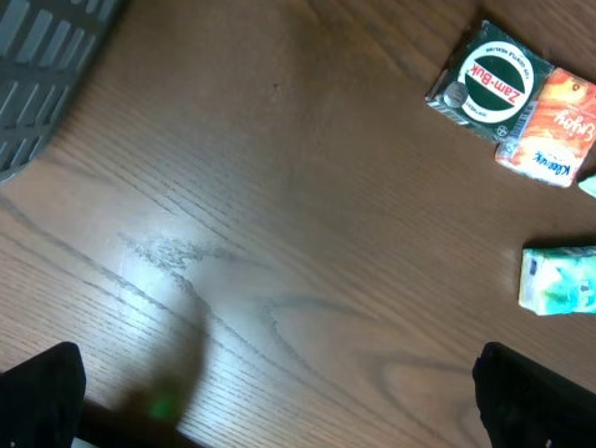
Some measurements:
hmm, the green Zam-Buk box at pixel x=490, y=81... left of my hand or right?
Right
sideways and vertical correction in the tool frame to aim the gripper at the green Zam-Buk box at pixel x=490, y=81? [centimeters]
15.4 cm to the right / 3.7 cm up
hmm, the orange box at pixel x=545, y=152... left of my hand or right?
Right
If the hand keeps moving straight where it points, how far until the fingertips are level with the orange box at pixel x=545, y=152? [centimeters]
21.8 cm
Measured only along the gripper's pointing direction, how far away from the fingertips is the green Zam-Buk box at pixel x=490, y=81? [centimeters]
23.3 cm
